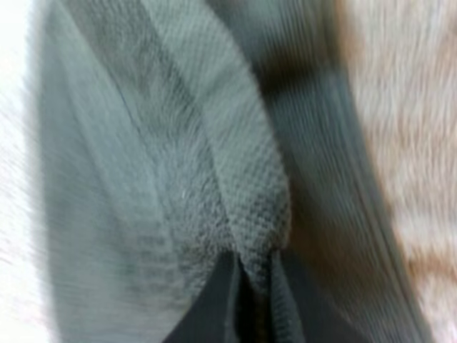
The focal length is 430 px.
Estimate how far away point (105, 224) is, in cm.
15.8
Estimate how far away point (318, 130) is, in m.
0.13
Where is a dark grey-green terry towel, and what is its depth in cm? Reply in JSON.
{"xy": [201, 136], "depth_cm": 13.2}
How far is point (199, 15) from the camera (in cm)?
13.2
